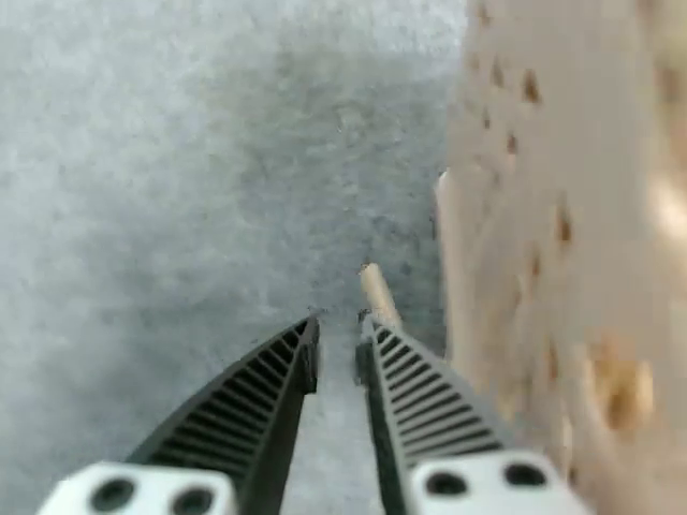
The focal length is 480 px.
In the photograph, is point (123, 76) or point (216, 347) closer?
point (216, 347)

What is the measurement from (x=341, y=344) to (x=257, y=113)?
0.421 feet

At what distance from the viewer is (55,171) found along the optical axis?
0.263 meters

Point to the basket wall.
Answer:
(558, 267)

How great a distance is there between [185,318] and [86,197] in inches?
3.64

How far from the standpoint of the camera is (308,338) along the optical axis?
12.1 centimetres

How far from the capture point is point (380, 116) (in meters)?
0.232

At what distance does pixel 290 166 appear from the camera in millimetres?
233

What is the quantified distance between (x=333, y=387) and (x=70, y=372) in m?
0.122

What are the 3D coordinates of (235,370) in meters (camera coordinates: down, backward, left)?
(0.024, -0.104, 0.023)

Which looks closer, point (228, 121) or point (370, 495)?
point (370, 495)

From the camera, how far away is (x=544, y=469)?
0.075 m

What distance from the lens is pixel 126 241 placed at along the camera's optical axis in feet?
0.779

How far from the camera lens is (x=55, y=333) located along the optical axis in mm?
228

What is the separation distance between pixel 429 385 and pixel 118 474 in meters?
0.057

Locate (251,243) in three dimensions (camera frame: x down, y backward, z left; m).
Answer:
(-0.007, -0.223, 0.042)

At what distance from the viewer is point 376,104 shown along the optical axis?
235mm

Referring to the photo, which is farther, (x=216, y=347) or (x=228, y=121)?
(x=228, y=121)
